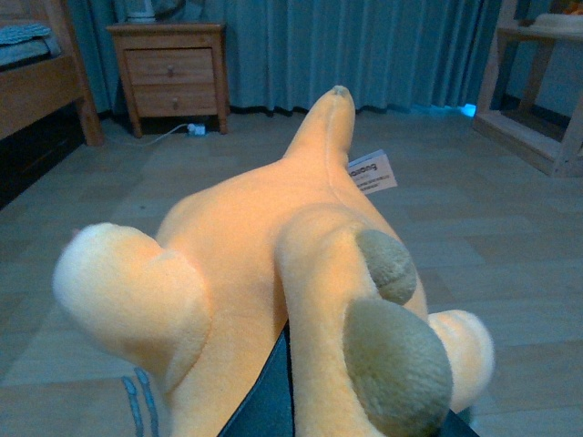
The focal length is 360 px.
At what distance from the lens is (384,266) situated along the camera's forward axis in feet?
0.250

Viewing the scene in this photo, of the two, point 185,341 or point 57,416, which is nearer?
point 185,341

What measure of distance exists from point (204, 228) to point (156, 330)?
0.128 ft

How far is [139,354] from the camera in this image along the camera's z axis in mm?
119

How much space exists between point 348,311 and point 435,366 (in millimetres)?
17

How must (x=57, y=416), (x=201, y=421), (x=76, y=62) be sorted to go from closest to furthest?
(x=201, y=421)
(x=57, y=416)
(x=76, y=62)

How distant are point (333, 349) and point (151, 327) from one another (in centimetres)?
7.4

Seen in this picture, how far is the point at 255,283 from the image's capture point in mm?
116

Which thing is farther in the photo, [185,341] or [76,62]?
[76,62]

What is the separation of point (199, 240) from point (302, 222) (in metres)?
0.050

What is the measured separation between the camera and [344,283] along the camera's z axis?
0.228ft

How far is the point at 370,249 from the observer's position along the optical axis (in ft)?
0.252

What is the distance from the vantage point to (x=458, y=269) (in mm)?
921

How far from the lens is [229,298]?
0.119 metres

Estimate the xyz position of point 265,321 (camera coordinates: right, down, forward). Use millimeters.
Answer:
(-8, 31, 113)

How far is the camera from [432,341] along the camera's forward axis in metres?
0.060

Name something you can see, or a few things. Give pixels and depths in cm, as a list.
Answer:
- orange plush toy [264,238]: 12.1 cm

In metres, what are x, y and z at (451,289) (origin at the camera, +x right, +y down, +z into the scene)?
(0.380, 0.161, 0.860)
